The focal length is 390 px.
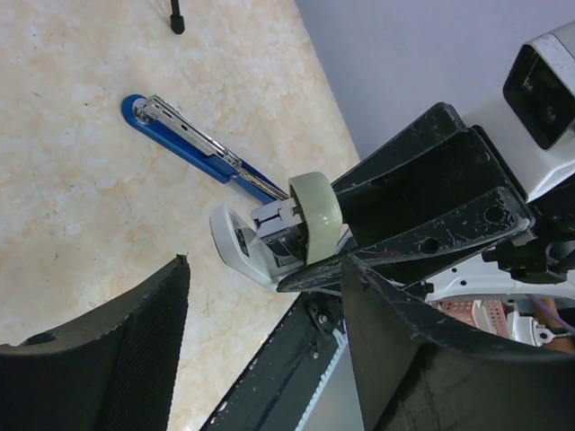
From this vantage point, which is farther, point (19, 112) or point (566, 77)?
point (19, 112)

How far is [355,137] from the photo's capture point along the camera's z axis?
839 mm

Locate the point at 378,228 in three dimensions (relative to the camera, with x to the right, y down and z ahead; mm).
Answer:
(56, 8, 246)

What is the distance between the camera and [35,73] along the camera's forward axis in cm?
33.0

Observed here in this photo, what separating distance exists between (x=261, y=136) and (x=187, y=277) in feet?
1.479

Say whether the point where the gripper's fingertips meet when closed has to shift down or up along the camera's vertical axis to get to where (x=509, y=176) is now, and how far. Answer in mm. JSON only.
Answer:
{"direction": "up", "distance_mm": 40}

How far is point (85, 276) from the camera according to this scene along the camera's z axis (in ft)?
1.102

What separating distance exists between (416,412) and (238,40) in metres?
0.573

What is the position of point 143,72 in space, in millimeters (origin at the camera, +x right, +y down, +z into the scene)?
(-160, -159, 420)

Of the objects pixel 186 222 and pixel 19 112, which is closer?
pixel 19 112

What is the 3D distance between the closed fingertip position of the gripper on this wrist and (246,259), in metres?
0.027

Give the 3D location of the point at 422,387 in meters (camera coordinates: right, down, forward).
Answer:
(0.025, 0.032, 0.074)

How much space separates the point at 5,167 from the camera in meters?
0.299

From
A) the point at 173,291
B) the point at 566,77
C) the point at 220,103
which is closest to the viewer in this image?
the point at 173,291

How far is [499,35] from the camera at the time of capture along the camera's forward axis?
64.0cm

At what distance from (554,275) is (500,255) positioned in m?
0.038

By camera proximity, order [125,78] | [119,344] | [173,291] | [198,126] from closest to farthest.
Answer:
[119,344]
[173,291]
[125,78]
[198,126]

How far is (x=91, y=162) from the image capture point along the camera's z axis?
0.357 m

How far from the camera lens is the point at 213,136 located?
0.488 metres

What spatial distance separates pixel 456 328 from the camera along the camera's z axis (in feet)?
0.272

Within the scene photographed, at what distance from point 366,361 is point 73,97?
363 mm

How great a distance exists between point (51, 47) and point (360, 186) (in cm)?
31.9

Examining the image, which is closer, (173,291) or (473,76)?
(173,291)

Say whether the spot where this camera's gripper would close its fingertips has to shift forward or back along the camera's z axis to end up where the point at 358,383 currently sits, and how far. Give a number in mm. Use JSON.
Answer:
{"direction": "back", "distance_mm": 29}

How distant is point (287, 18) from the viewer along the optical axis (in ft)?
2.211

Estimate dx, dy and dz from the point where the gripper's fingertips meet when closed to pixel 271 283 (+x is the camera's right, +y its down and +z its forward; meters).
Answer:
(0.000, 0.016, 0.056)

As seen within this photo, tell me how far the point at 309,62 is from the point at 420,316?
27.06 inches
